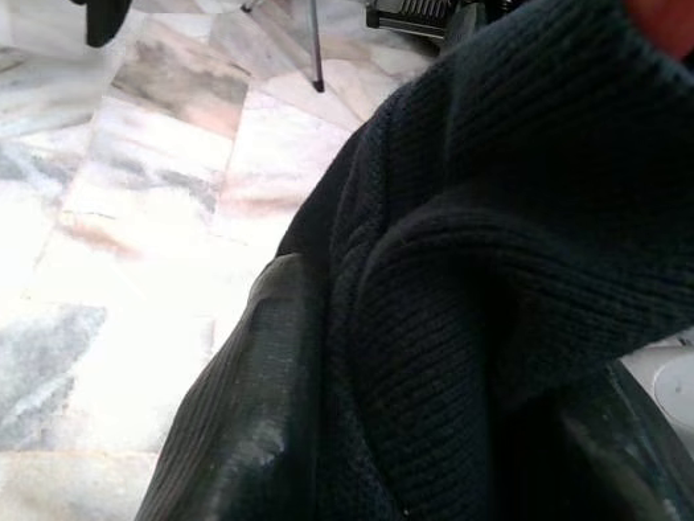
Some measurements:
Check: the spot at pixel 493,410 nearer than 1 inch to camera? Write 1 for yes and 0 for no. 0
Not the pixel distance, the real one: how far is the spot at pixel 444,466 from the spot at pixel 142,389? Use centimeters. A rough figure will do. 86 centimeters.
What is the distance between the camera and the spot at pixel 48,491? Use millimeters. 720 millimeters.
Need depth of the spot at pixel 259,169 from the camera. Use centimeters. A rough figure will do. 118 centimeters.
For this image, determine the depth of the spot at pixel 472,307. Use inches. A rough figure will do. 2 inches.
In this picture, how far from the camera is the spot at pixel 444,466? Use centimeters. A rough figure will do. 6 centimeters.
